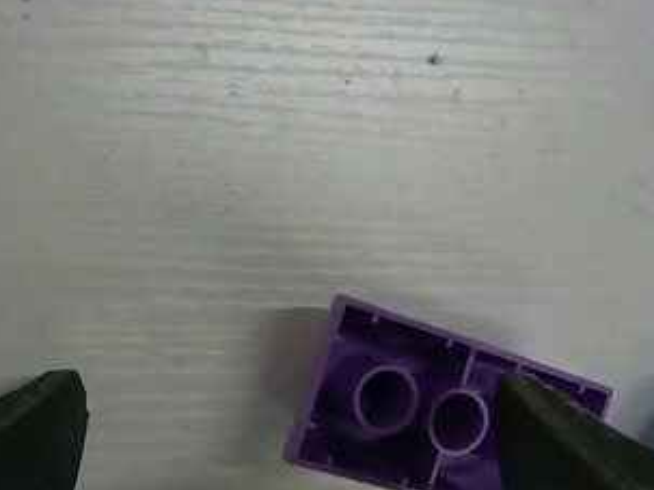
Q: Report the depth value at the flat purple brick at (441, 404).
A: About 15.9 centimetres from the camera.
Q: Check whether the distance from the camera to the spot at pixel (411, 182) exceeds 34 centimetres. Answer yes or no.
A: No.
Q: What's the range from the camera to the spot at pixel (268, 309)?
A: The camera is 16.9 centimetres from the spot at pixel (268, 309).
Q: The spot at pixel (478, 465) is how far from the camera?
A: The camera is 16.4 centimetres from the spot at pixel (478, 465).
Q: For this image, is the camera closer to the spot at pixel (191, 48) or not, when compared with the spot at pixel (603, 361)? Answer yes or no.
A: Yes.
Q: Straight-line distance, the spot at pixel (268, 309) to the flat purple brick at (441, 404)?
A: About 3.9 centimetres, straight-line.
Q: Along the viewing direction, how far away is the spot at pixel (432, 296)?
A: Its depth is about 18.1 centimetres.
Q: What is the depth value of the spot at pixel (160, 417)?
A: I'd say 16.2 centimetres.
